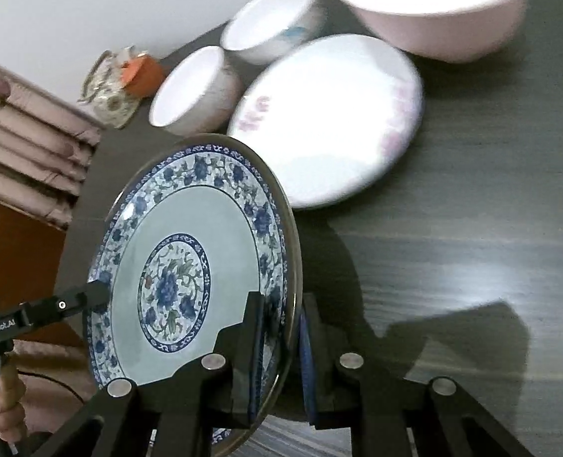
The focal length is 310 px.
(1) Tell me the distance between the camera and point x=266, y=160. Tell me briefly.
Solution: Close to 25.8 centimetres.
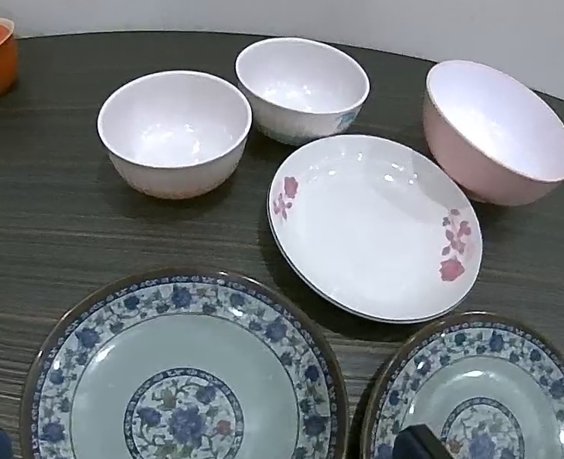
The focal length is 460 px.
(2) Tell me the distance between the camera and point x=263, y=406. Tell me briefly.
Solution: Close to 26.4 centimetres.
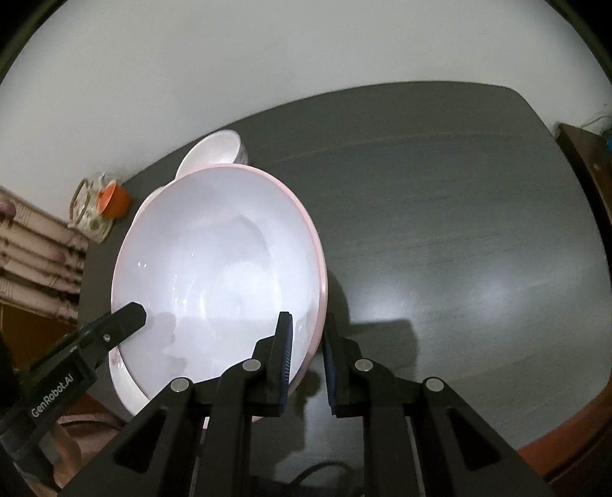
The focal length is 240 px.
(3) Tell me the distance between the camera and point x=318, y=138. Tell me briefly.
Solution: Close to 30.2 centimetres.
